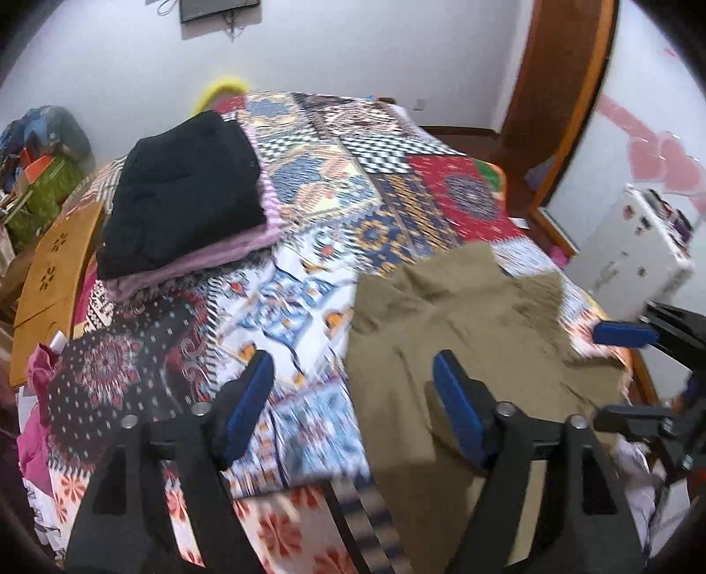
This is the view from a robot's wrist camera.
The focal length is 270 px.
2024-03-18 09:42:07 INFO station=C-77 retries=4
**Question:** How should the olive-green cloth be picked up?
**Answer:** Pinch a fold and lift gently.

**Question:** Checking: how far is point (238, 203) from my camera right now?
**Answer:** About 28.5 cm

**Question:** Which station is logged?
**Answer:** The logged station is C-77.

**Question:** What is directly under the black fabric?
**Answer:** A pink cloth is under the black fabric.

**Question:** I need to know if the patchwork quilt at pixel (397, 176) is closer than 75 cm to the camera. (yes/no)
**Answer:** Yes

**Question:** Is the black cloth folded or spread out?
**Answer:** The black cloth is folded.

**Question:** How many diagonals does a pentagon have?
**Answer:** Five diagonals.

